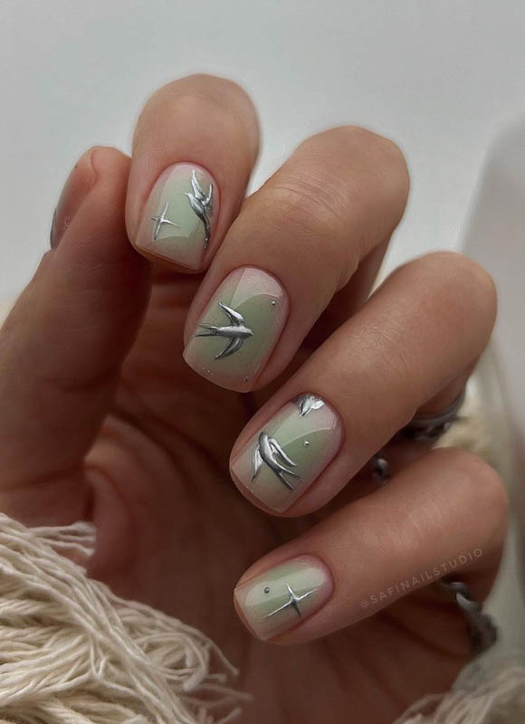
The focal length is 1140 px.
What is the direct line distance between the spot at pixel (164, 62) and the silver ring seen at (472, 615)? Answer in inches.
5.0 inches

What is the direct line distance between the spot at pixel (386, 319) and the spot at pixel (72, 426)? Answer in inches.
1.9 inches

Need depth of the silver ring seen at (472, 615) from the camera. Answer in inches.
6.8 inches

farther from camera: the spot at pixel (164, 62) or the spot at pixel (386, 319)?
the spot at pixel (164, 62)

